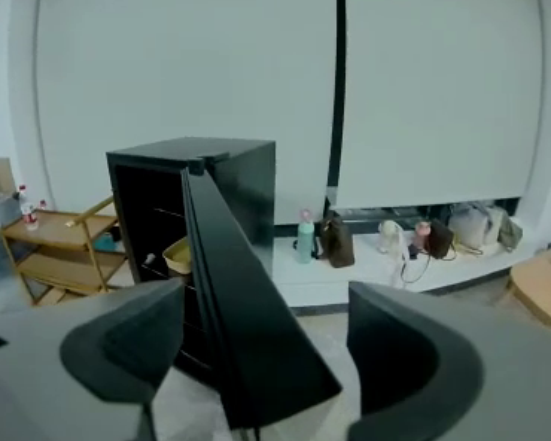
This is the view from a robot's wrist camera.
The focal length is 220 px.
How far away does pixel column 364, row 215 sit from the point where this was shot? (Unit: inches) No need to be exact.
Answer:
60 in
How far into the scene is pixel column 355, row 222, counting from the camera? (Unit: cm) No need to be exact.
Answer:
149 cm
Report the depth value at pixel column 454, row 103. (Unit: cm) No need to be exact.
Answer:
98 cm
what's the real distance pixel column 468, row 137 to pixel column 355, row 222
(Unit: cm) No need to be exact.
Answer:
90 cm
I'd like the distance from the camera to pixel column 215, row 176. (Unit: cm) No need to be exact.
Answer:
41 cm
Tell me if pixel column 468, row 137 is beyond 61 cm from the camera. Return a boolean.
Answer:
true
